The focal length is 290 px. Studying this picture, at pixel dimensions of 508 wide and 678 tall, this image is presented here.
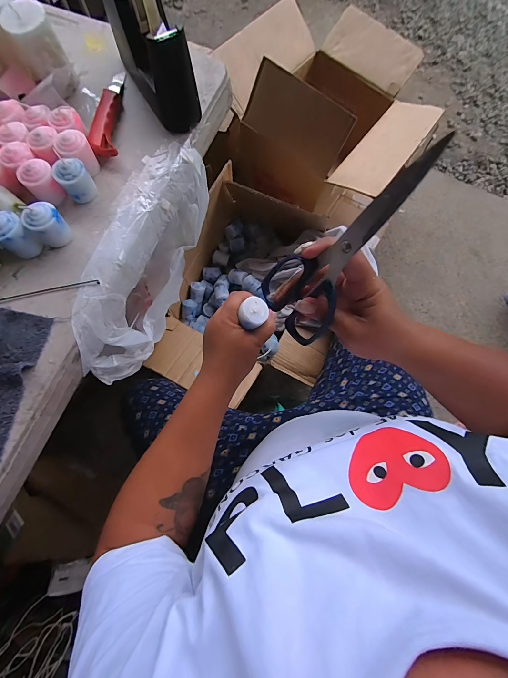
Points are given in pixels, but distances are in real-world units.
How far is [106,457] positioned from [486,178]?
1.991 meters

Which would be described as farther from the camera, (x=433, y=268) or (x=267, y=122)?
(x=433, y=268)

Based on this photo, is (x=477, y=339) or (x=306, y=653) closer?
(x=306, y=653)

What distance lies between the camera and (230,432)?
1.502 ft

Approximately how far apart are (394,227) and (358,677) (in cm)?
139.0

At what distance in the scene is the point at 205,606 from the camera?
16.9 centimetres

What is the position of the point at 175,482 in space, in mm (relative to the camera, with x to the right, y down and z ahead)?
(-81, 147, 297)

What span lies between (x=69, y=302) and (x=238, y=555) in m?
0.319

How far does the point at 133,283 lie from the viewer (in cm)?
39.6

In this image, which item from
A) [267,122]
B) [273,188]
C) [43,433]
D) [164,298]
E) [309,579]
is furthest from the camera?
[273,188]

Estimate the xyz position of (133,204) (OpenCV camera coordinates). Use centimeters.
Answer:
(-15.9, -17.7, 38.1)

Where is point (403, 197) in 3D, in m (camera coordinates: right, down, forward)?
(0.089, -0.084, 0.172)

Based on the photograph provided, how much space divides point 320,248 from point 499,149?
182.6 cm

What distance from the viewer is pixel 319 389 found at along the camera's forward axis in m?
0.549

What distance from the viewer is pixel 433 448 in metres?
0.219

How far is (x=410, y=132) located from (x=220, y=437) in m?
0.824

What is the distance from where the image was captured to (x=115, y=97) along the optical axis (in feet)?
1.343

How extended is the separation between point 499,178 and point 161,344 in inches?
68.06

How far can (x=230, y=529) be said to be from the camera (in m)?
0.199

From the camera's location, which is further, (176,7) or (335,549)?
(176,7)

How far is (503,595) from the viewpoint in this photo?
147 mm

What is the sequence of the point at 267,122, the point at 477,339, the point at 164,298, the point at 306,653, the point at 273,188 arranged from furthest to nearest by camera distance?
1. the point at 477,339
2. the point at 273,188
3. the point at 267,122
4. the point at 164,298
5. the point at 306,653

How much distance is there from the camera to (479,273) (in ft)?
4.023
